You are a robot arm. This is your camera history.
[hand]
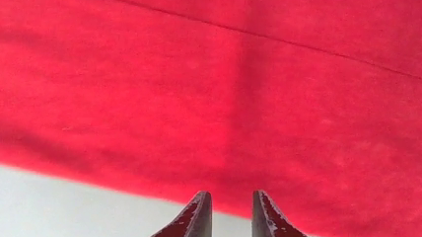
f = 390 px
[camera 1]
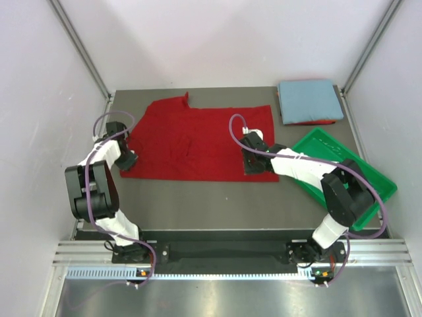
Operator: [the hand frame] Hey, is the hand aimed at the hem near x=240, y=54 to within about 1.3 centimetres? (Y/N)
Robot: N.
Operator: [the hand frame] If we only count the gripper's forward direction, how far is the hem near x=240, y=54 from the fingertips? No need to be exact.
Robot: 6 centimetres.
